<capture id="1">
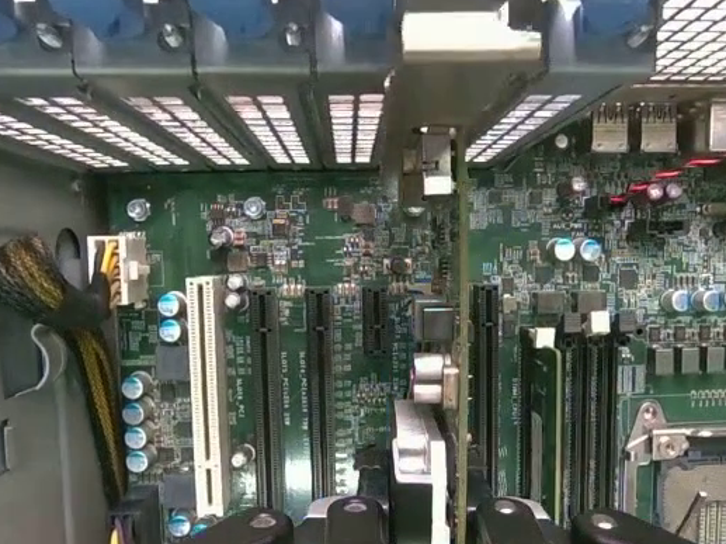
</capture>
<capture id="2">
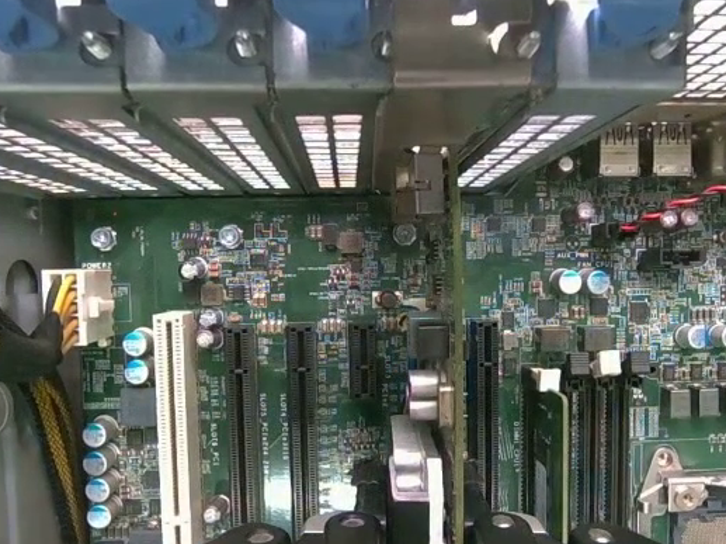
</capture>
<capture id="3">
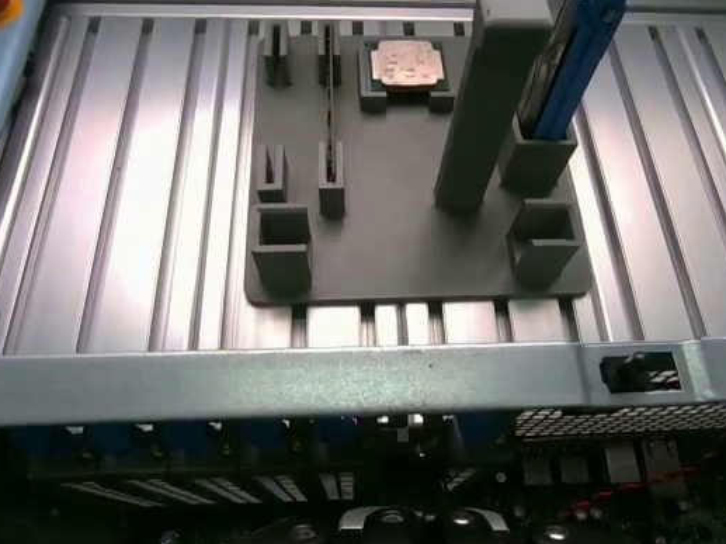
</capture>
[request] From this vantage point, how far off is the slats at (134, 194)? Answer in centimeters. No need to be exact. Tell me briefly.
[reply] The slats at (134, 194) sits about 36cm away.
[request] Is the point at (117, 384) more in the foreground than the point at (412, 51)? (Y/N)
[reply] Y
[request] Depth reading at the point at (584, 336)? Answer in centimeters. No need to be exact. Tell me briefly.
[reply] Somewhere near 32cm.
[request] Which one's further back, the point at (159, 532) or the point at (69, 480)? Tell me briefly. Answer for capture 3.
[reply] The more distant is the point at (159, 532).
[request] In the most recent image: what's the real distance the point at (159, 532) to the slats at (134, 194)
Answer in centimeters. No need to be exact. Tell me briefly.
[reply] ~21cm
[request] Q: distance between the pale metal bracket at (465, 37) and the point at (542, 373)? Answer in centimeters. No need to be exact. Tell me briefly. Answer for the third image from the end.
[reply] 13cm or so.
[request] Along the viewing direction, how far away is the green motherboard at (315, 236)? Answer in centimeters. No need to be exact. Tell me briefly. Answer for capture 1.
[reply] It's roughly 21cm from the lens.
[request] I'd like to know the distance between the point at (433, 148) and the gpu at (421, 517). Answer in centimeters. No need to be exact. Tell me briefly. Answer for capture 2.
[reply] Close to 8cm.
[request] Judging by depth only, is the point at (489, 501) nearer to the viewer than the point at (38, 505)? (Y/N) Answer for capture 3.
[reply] N
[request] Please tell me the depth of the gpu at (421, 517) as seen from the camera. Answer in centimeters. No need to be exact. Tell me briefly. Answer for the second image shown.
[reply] Looks like 11cm.
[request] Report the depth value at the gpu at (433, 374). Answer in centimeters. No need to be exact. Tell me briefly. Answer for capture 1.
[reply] About 13cm.
